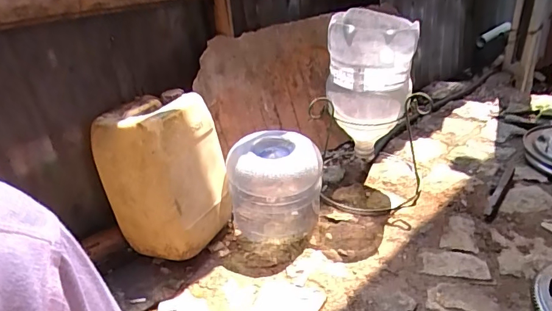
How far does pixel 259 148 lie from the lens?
1.223m

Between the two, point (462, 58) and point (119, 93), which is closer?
point (119, 93)

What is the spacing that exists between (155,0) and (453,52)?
1581 mm

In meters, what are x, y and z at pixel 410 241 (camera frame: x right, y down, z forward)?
(0.357, 0.228, 1.180)

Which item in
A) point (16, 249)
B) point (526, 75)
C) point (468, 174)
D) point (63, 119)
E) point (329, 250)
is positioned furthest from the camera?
point (526, 75)

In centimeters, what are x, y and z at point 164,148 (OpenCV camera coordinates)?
(-24.7, -1.5, 97.9)

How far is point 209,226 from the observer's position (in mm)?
1171

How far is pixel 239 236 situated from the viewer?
126.2 centimetres

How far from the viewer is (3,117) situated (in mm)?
982

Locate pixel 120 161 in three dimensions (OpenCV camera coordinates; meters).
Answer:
(-0.350, 0.013, 1.000)

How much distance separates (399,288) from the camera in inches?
42.20

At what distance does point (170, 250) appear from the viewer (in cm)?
112.6

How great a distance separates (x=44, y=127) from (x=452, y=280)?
3.399ft

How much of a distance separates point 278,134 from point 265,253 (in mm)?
327

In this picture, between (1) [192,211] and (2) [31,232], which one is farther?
(1) [192,211]

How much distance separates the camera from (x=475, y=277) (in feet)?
3.566

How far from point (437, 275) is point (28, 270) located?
1062 mm

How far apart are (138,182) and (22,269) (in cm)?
84.5

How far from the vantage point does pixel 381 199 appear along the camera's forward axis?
4.420 ft

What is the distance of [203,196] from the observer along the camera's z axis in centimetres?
113.6

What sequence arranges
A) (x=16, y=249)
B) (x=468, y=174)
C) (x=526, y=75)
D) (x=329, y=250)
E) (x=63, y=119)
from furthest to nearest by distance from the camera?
(x=526, y=75) > (x=468, y=174) > (x=329, y=250) > (x=63, y=119) > (x=16, y=249)

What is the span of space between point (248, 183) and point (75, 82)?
0.492 m
